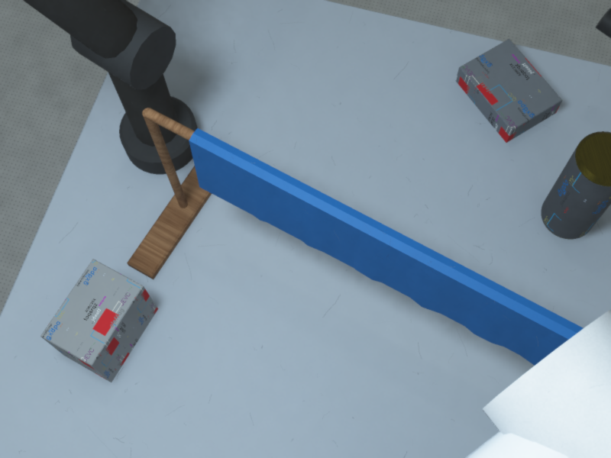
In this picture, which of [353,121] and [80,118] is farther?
[80,118]

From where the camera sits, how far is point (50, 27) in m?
1.963

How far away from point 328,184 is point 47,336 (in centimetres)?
31.5

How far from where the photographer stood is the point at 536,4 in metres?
1.957

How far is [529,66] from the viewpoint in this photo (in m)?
0.884

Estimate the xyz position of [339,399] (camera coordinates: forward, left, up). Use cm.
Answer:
(78.7, -3.2, -15.9)

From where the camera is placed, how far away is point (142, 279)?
0.835 metres

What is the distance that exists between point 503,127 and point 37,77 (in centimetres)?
134.4

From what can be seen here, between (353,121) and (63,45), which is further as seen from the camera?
(63,45)

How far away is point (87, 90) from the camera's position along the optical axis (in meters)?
1.898

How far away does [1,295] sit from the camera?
1721 millimetres

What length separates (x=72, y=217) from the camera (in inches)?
33.94

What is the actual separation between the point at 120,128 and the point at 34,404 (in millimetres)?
284

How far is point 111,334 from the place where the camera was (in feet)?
2.425

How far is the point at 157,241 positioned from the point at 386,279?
0.261 m

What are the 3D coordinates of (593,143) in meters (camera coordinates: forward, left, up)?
(0.731, -0.250, 0.075)

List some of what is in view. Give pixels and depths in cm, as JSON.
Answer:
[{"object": "can", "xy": [580, 189], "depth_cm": 74.4}]

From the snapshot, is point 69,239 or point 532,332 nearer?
point 532,332
